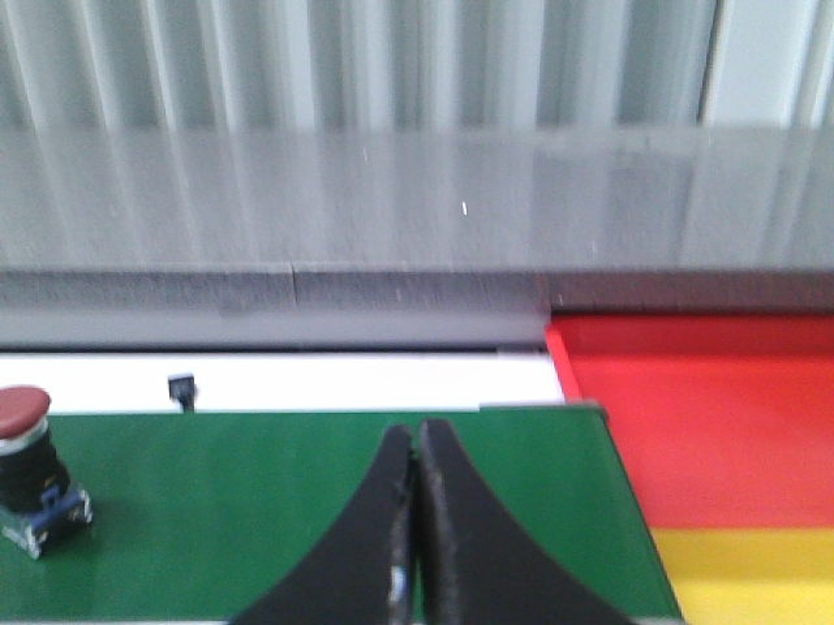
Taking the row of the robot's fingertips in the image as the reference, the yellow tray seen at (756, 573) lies below it.
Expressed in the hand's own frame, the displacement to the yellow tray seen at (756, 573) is 7.3in to the right, 7.7in down and 7.2in forward.
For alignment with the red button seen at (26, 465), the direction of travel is left.
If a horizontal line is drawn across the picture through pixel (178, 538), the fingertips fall above it.
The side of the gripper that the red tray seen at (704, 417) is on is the right.
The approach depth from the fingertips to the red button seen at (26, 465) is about 5.7in.
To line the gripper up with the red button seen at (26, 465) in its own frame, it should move 6.9in to the left and 4.0in down.
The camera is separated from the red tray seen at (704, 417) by 19.3in.
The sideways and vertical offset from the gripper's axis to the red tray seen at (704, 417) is 8.5in to the right and 7.4in down.
